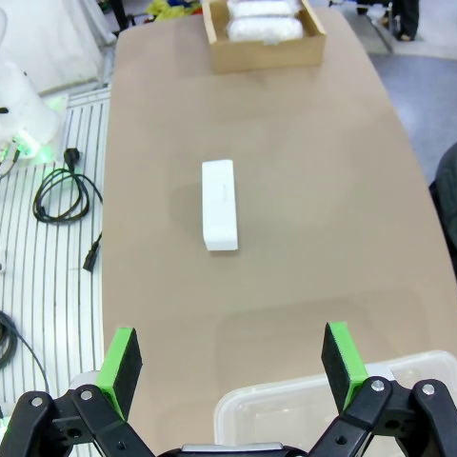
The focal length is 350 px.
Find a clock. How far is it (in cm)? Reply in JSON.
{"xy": [218, 204], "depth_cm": 50.4}
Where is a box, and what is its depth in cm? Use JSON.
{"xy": [264, 52], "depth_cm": 64.9}
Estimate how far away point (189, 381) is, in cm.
48.4
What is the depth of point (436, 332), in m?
0.478
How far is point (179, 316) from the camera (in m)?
0.521
